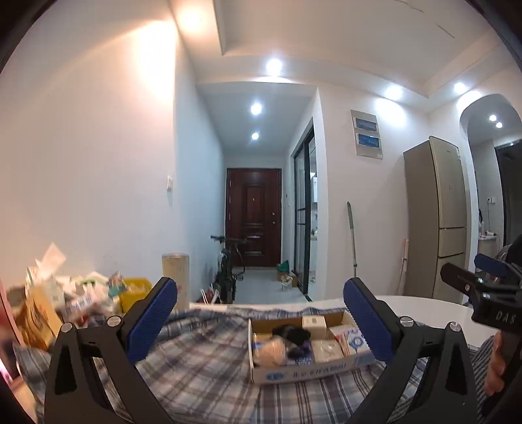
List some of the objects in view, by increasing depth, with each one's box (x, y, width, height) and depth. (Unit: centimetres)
1. shallow cardboard box: [248, 312, 127, 72]; 23.9 cm
2. black fabric item: [272, 325, 39, 21]; 32.1 cm
3. small white box: [302, 315, 25, 25]; 36.9 cm
4. yellow plastic basket: [119, 278, 33, 35]; 39.7 cm
5. beige cylindrical container: [162, 254, 28, 56]; 49.8 cm
6. black bicycle: [210, 236, 36, 68]; 199.3 cm
7. dark red wooden door: [226, 169, 56, 98]; 433.7 cm

